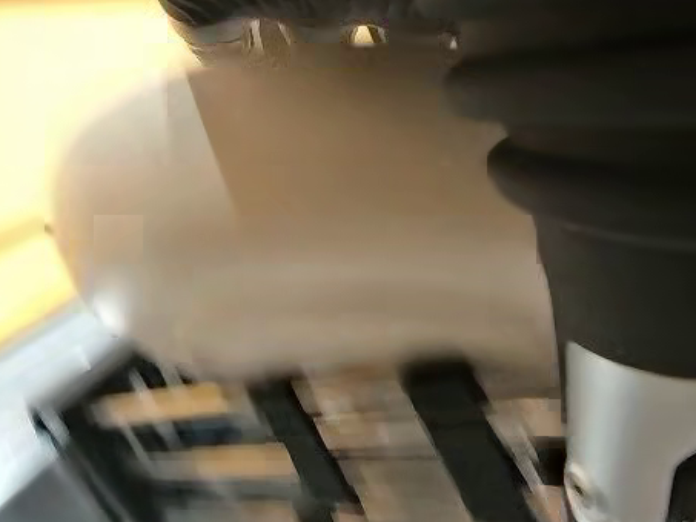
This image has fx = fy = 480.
Q1. Between the point at <367, 458> and the point at <695, 465>, which is nearer the lens? Tell me briefly.
A1. Should be the point at <695, 465>.

Q2. Find the distance between the point at <449, 172> and the camera. In centimetres, please. Tell me briefly.
A2. Close to 8.9 centimeters.

Q3. So is the point at <553, 252> further from the camera than 10 centimeters, would you say?
A3. No

Q4. Is the point at <160, 86> out past 6 centimeters from the camera?
A4. Yes

Q5. More than 20 centimeters between the camera and the point at <208, 37>?
A5. No

